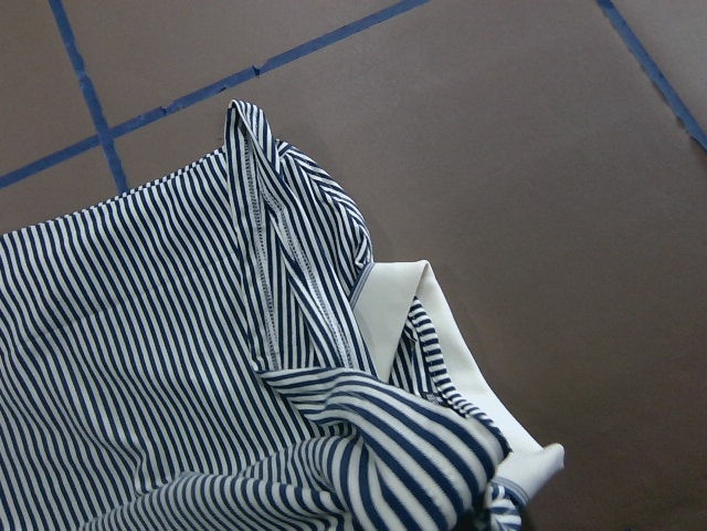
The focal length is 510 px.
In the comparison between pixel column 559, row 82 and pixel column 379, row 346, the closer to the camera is pixel column 379, row 346.
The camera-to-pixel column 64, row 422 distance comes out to 0.335 m.
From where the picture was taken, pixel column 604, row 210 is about 0.355 m away.
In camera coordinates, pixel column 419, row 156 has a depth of 0.373 m.
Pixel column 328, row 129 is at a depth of 0.383 m.
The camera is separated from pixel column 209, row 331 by 0.343 m.
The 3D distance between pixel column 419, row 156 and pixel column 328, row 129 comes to 0.071 m.
